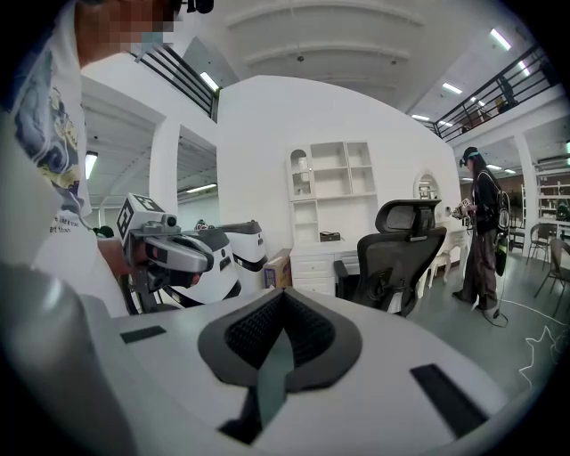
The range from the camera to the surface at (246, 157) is 176.5 centimeters.
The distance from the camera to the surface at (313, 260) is 113.2 centimeters.
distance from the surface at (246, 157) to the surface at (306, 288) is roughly 182.5 centimeters
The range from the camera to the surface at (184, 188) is 360.5 centimeters.
